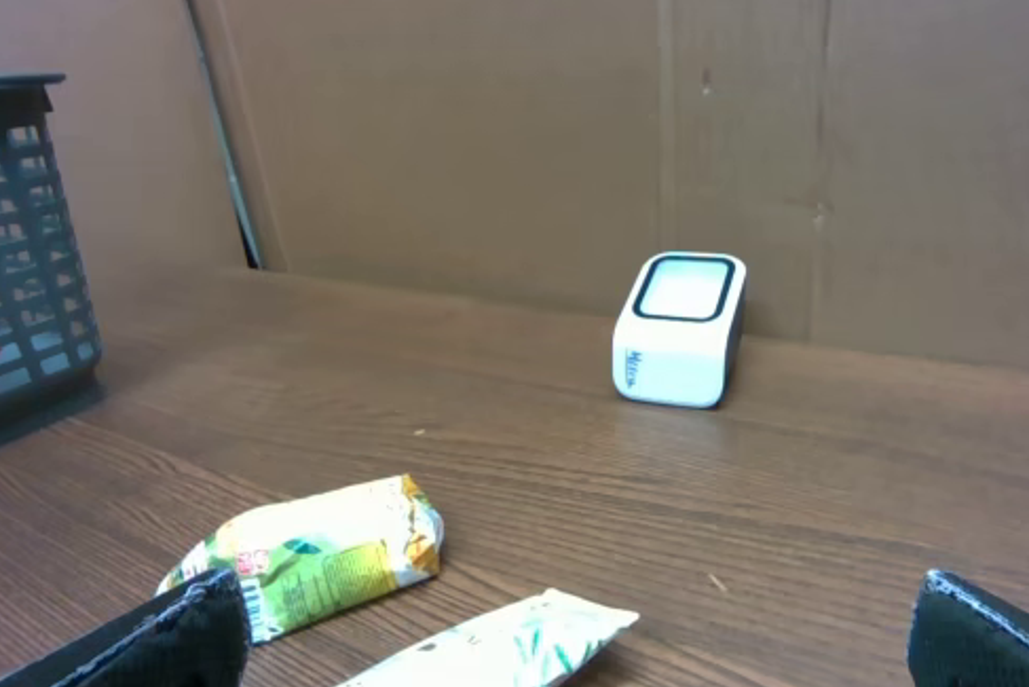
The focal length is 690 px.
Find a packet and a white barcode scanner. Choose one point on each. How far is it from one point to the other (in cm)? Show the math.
Packet: at (320, 550), depth ≈ 34.6 cm
White barcode scanner: at (677, 330), depth ≈ 52.2 cm
Gap in the image plane ≈ 23.8 cm
Depth gap = 52.2 - 34.6 = 17.6 cm
Straight-line distance = √(gap in the image plane² + depth gap²) = √(23.8² + 17.6²) = 29.6 cm
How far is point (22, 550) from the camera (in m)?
0.434
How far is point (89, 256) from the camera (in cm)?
94.1
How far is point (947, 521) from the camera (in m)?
0.391
